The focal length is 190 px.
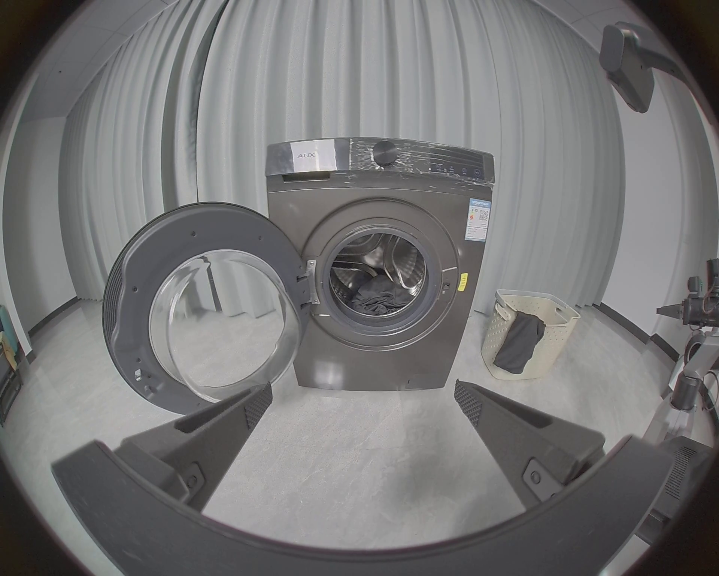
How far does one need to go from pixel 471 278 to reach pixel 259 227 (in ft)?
1.805

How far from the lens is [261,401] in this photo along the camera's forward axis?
0.285 feet

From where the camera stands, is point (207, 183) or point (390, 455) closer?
point (390, 455)

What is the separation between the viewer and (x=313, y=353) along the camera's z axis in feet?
2.075

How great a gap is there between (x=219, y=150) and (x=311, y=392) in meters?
1.314

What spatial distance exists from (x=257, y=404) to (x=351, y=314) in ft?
1.795

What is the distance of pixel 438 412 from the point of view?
61.3 centimetres

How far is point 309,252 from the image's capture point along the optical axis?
1.661ft

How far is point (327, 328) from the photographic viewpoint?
0.597 m

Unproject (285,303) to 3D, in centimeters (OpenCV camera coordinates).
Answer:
(-17.4, 3.9, 44.0)

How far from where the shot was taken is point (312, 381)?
27.17 inches

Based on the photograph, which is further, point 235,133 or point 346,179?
point 235,133

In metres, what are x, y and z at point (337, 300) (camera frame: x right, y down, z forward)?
(-0.069, 0.043, 0.611)

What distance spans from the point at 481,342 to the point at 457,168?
950 millimetres

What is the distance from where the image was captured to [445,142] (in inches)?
32.70

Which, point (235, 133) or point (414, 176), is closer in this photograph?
point (414, 176)

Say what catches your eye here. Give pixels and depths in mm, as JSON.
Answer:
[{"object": "machine", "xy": [383, 263], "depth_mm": 795}]

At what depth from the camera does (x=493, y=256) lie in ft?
3.556
